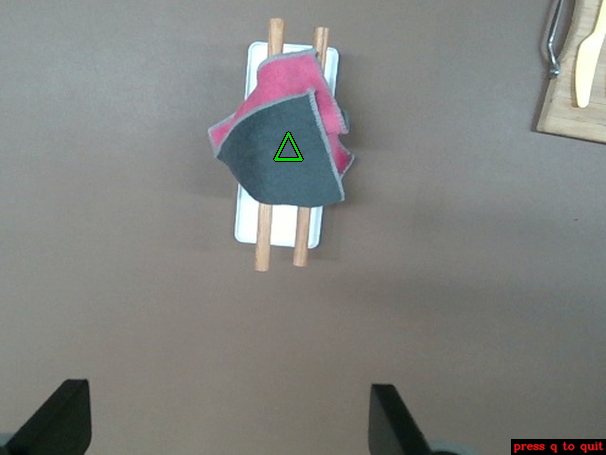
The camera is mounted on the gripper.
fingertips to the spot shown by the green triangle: 11.8 inches
